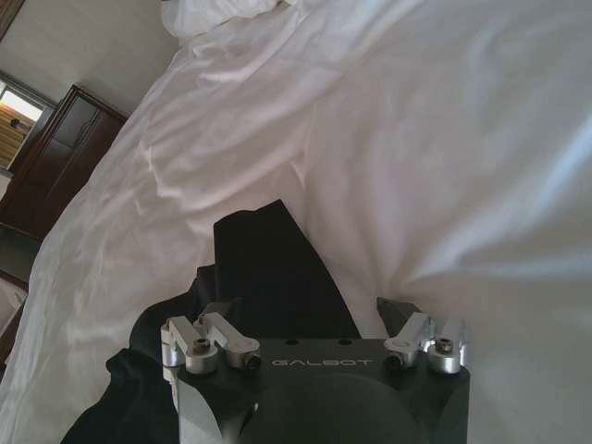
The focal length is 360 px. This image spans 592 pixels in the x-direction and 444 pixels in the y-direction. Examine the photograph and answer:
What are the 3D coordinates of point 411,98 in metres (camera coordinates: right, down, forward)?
(0.077, -0.083, 0.234)

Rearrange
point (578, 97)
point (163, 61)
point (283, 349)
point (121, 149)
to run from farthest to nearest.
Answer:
1. point (163, 61)
2. point (121, 149)
3. point (578, 97)
4. point (283, 349)

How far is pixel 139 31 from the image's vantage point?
2.913 metres

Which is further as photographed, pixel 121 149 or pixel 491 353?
pixel 121 149

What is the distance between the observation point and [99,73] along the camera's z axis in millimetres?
2902

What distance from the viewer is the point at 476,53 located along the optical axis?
0.209 m

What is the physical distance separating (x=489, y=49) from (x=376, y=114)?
0.077m

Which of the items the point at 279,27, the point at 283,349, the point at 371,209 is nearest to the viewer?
the point at 283,349

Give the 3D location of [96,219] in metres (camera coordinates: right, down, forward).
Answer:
(-0.465, -0.014, 0.859)

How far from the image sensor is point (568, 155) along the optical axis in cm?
14.8

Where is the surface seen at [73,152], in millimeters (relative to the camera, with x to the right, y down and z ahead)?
(-1594, -537, 2623)

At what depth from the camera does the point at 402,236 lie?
19.8 cm

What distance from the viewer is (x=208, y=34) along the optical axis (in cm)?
92.3

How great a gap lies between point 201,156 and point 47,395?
0.402 m

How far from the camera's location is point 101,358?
0.459 metres

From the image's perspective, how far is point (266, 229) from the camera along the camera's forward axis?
0.282 metres

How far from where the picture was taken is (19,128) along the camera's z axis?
278.3 centimetres

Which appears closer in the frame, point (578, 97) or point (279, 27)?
point (578, 97)

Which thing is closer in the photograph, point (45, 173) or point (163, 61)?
point (45, 173)

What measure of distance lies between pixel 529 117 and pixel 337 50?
0.250m

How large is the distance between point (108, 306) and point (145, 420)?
23.7 cm

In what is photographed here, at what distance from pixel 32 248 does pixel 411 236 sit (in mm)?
3401

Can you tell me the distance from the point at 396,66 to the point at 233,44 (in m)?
0.566
